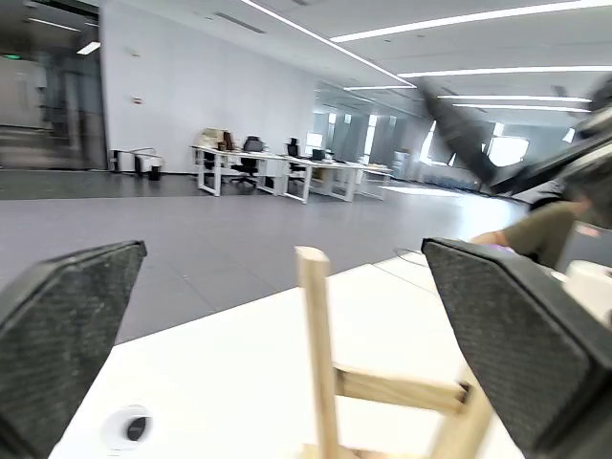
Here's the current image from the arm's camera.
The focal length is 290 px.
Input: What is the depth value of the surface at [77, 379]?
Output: 67 millimetres.
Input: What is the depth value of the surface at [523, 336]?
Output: 55 millimetres.
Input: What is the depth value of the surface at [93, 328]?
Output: 72 millimetres.
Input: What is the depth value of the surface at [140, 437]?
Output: 313 millimetres.
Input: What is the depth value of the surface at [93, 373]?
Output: 72 millimetres.
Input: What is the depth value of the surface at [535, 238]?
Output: 958 millimetres.
